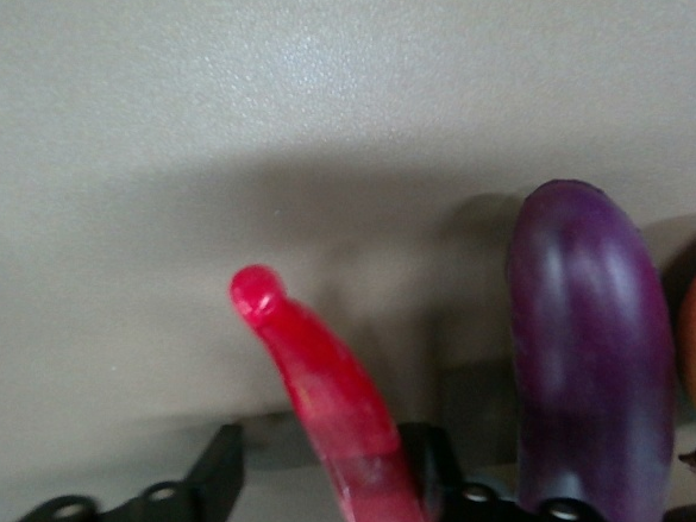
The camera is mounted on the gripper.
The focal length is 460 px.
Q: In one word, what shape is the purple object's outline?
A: Oval
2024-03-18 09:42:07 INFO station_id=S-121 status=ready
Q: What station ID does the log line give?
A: S-121
Q: Work out how far pixel column 356, row 190 is from the camera's viewpoint. Measure in cm.
A: 13.2 centimeters
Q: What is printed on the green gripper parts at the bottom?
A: The gripper parts are black, with no visible print.
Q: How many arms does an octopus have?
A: An octopus has eight arms.
Q: What's the range from the camera to the red chili pepper at column 323, row 400? Measure in cm.
A: 11.8 centimeters
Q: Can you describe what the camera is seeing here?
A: A glossy red, curved object that looks like a chili pepper rises from the bottom of the view between black gripper parts. To its right is a shiny purple eggplant-like object, with a bit of something orange at the right edge. Behind them is a plain pale surface with soft shadows.
